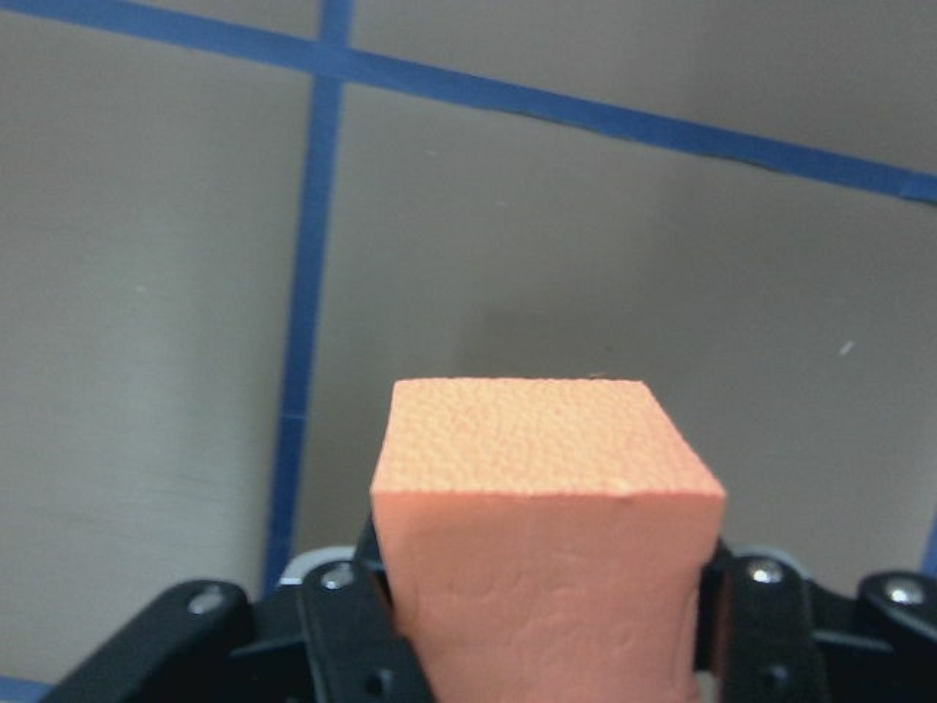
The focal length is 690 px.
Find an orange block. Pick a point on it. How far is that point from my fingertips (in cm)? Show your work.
Where the fingertips would meet: at (529, 515), depth ~ 15.9 cm
Orange block: at (548, 511), depth ~ 11.7 cm
Forward = object depth - fingertip depth = 11.7 - 15.9 = -4.2 cm
Right of the fingertips ~ 0.0 cm
Down from the fingertips ~ -1.1 cm
Distance = sqrt(forward**2 + right**2 + down**2) = sqrt((-4.2)**2 + 0.0**2 + (-1.1)**2) = 4.3 cm
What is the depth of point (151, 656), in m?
0.090
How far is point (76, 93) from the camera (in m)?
0.202
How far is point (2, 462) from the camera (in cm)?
22.0
